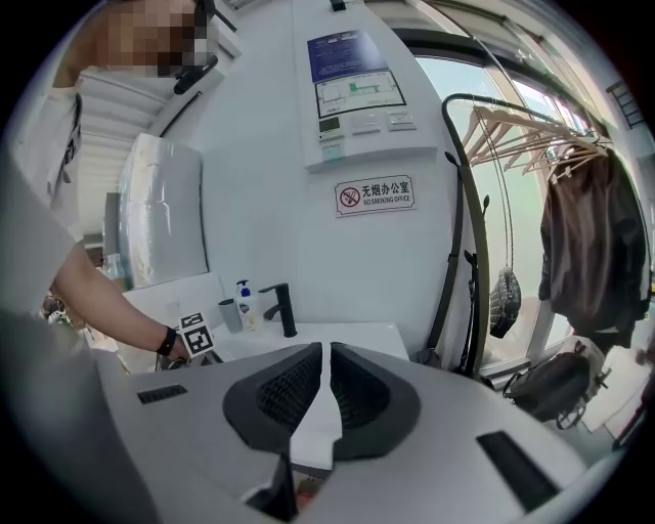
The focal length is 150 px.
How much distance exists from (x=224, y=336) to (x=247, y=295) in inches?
7.99

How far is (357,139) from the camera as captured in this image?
39.8 cm

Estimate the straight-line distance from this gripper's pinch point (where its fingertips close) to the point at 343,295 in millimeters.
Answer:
428

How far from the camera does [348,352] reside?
0.090 meters

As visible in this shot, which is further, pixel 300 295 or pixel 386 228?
pixel 300 295

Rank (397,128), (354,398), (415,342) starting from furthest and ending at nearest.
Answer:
(415,342)
(397,128)
(354,398)

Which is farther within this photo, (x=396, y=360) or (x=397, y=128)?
(x=397, y=128)

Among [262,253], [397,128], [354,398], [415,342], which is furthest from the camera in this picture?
[262,253]

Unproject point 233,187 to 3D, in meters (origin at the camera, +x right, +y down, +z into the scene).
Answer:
(-0.423, -0.349, 0.585)

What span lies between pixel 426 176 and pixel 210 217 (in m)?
0.931

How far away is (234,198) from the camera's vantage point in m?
0.589

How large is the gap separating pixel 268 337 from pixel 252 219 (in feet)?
1.504

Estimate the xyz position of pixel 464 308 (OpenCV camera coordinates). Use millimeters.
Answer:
(433, 136, 391)

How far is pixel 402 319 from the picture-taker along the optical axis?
48.3cm

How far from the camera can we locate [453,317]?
406mm

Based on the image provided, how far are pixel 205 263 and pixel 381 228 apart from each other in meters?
0.826

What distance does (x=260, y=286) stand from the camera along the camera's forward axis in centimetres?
61.2

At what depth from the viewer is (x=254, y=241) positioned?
590 millimetres

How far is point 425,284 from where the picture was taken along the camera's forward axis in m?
0.452

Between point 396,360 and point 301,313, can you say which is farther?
point 301,313

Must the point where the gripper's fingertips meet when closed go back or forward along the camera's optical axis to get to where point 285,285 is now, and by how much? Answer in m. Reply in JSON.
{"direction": "forward", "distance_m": 0.363}

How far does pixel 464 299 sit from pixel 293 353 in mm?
540

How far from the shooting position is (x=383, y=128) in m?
0.371

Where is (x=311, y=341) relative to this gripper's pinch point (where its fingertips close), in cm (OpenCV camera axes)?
(-4.6, 18.2, 34.4)

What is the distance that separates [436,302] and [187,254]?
1040 millimetres

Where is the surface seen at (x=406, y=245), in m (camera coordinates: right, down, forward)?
(0.246, -0.065, 0.454)

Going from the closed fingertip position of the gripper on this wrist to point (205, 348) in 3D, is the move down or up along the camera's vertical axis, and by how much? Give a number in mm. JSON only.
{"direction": "down", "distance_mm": 129}
